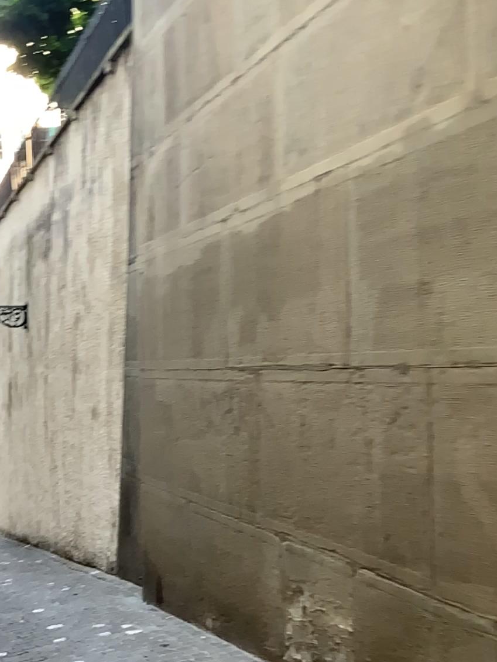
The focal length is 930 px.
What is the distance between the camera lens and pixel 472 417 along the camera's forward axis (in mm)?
3318

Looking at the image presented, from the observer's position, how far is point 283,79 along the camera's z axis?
4839mm

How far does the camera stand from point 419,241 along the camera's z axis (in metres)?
3.63

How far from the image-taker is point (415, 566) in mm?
3686

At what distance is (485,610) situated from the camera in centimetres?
325

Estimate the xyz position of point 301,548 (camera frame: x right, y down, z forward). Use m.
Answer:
(0.27, 1.11, 4.69)

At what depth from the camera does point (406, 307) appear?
3721mm

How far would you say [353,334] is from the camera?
4122 mm

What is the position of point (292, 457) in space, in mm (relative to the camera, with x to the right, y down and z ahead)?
(226, 647, 4761)

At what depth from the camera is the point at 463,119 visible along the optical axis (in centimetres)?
337

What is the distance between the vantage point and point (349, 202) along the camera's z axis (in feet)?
13.6

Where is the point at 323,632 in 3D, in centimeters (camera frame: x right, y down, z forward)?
(37, 147, 446)
